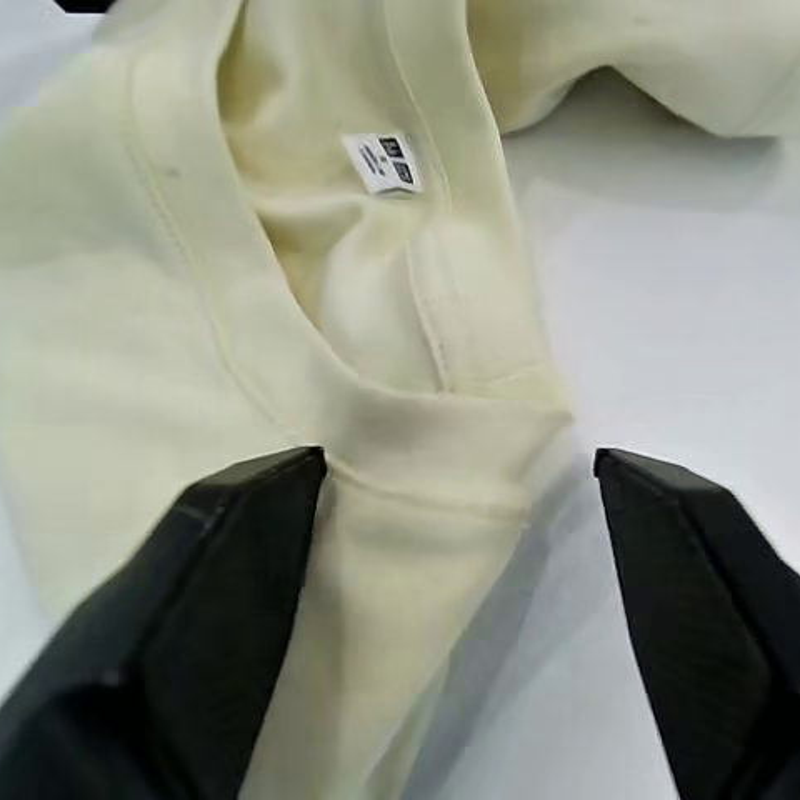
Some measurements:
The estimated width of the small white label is 0.016 m.
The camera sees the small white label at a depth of 0.131 m.
